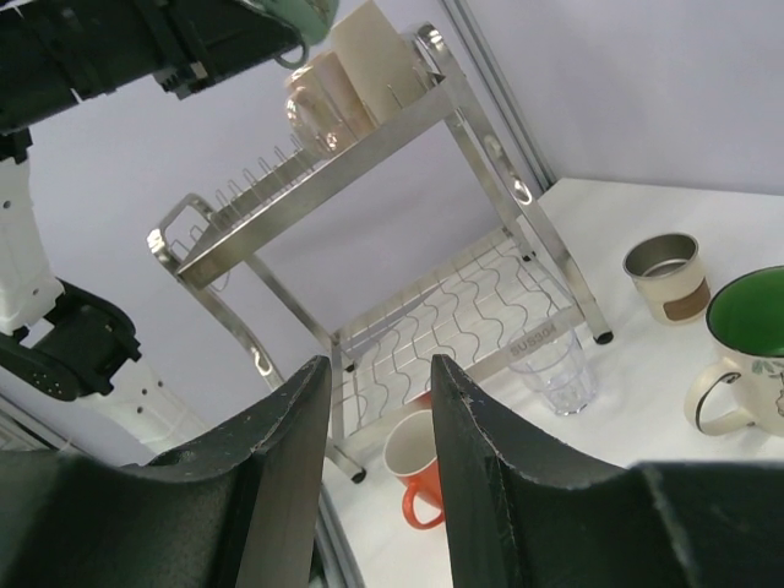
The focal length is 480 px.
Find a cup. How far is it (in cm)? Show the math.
Pixel: (744, 317)
Edge pixels: (734, 281), (734, 429)
Size in the image = 429 - 281 = 148 px
Real size ≈ 13.0 cm
Distance = focal length × real size / size in the image = 480 × 13.0 / 148 = 42.2 cm
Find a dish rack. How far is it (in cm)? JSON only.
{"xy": [461, 311], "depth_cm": 74.9}
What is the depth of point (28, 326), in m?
0.451
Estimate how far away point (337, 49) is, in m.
0.511
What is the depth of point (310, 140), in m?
0.557
